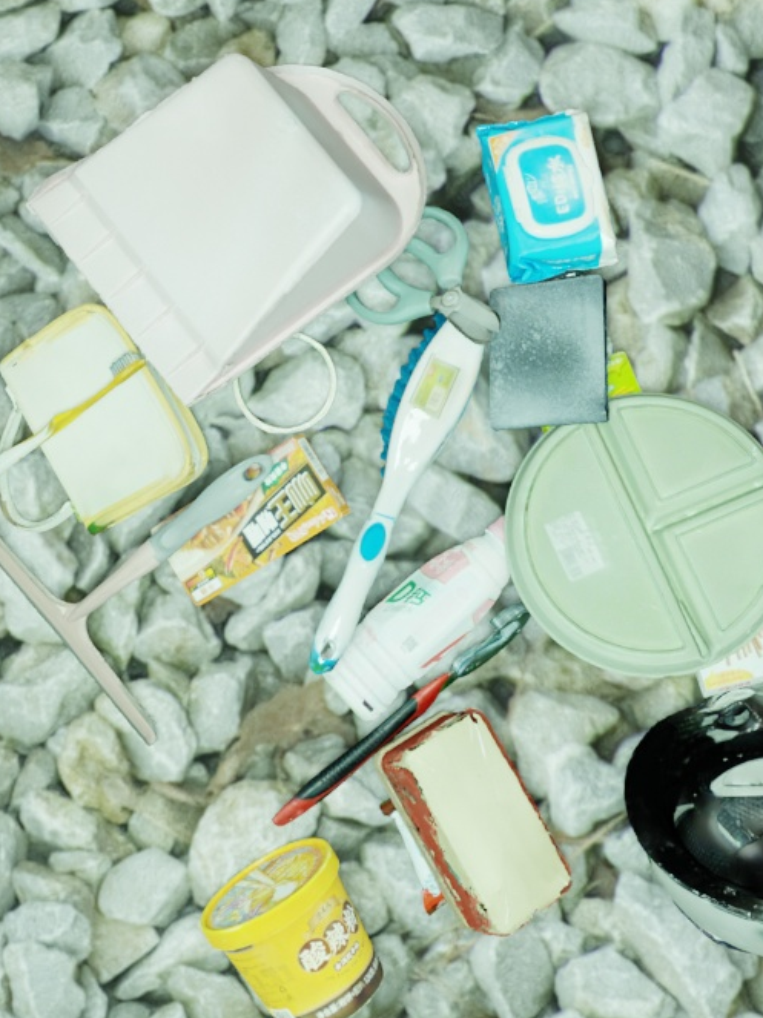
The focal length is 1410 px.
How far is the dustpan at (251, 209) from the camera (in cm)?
113.0
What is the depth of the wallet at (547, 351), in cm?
112.8
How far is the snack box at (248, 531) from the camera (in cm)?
113.6
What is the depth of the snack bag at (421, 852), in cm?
116.1
